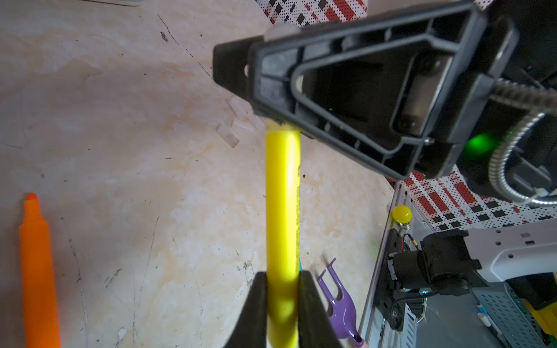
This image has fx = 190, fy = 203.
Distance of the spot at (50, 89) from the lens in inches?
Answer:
8.3 inches.
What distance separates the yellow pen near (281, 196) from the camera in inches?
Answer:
I'd say 3.0 inches.
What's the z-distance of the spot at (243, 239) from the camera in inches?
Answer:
Estimated at 10.4 inches.
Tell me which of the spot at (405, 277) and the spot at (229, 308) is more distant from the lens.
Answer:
The spot at (405, 277).
